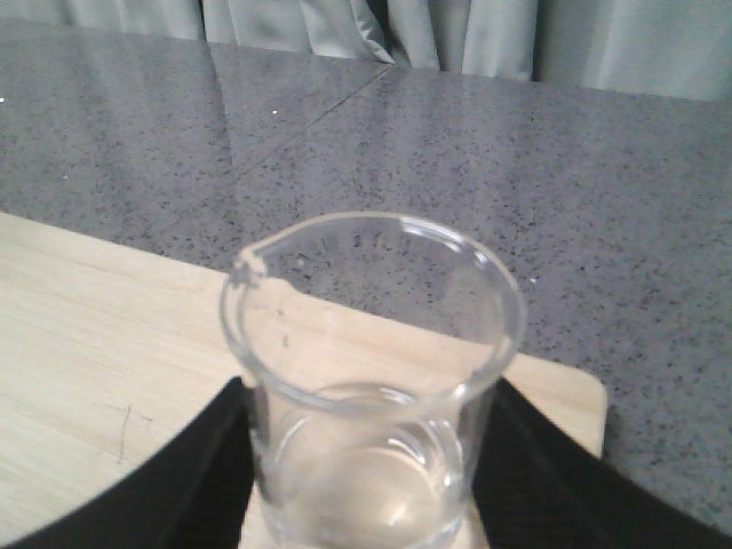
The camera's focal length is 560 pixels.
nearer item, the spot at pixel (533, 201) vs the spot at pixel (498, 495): the spot at pixel (498, 495)
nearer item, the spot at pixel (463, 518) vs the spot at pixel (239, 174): the spot at pixel (463, 518)
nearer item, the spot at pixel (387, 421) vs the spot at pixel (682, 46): the spot at pixel (387, 421)
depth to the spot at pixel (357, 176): 32 cm
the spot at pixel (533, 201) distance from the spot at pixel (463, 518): 20 cm
